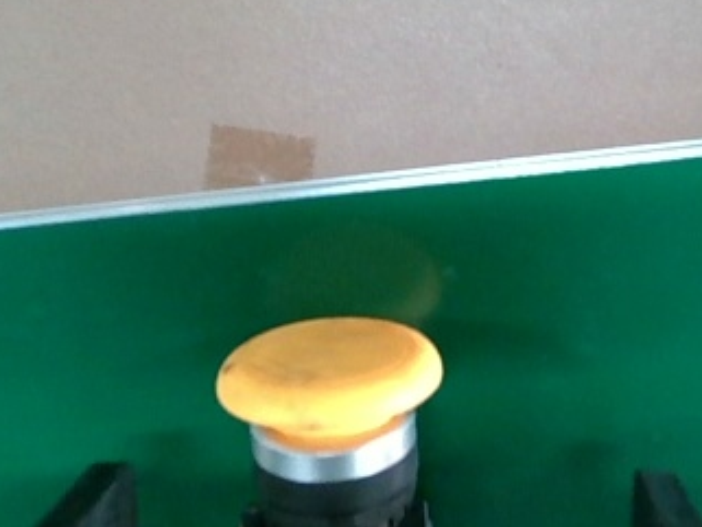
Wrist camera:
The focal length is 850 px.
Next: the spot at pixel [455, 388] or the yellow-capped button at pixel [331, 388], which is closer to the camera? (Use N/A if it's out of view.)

the yellow-capped button at pixel [331, 388]

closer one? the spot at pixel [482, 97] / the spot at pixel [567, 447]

the spot at pixel [567, 447]

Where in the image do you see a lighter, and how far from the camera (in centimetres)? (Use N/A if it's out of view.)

N/A

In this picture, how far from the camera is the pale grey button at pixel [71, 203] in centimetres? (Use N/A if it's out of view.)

N/A

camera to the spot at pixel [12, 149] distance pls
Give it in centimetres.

about 24.6 cm

